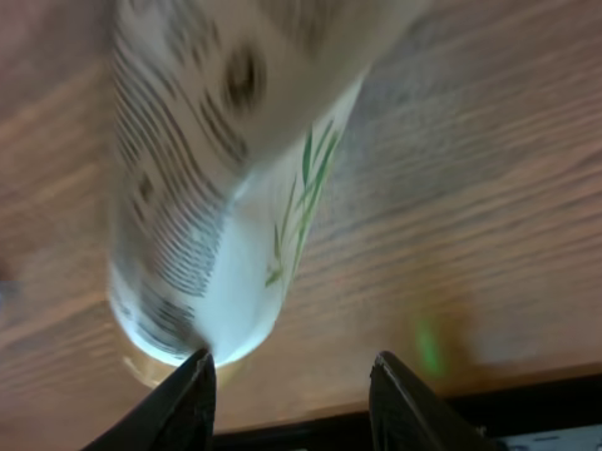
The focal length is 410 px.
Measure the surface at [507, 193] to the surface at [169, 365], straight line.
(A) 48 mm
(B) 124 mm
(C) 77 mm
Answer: B
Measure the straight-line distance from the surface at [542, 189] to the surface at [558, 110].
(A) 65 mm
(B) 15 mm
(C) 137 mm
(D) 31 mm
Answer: D
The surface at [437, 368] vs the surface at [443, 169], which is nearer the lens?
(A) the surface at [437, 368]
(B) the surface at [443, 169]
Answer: B
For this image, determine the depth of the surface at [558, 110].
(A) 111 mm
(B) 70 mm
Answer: A
